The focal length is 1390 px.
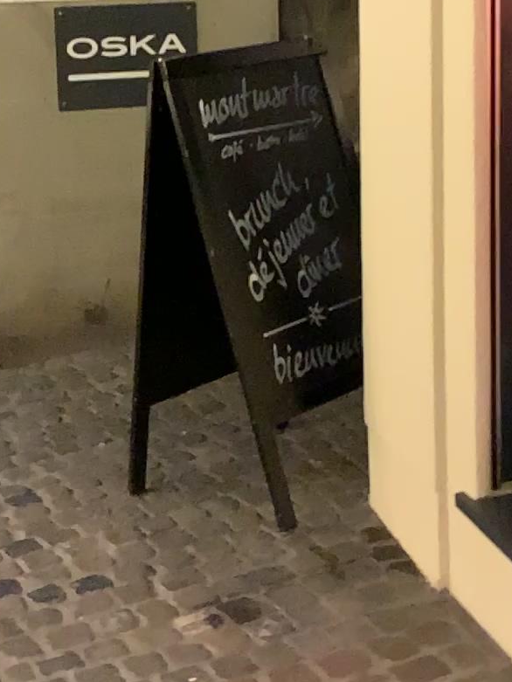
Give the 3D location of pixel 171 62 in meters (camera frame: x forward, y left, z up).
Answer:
(3.67, 0.23, 0.75)

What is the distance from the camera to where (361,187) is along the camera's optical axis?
3239mm

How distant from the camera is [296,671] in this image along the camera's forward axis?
9.66 feet

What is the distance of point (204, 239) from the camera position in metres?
3.56

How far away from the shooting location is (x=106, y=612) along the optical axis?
3258 millimetres

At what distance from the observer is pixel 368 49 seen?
10.1 ft

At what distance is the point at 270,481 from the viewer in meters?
3.61

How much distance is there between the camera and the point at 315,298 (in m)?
3.84

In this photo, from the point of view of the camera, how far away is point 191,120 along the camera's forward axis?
11.8 ft

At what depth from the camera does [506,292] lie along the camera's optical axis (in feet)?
9.80

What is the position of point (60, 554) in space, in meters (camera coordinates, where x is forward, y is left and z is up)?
(3.59, 0.49, -0.53)
